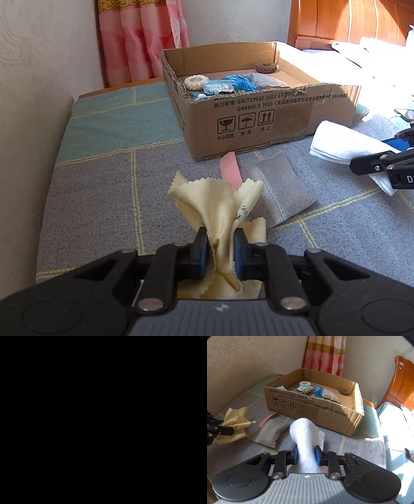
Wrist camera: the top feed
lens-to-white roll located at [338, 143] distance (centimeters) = 21.4
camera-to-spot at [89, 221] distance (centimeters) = 21.7
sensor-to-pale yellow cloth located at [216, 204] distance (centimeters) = 14.7
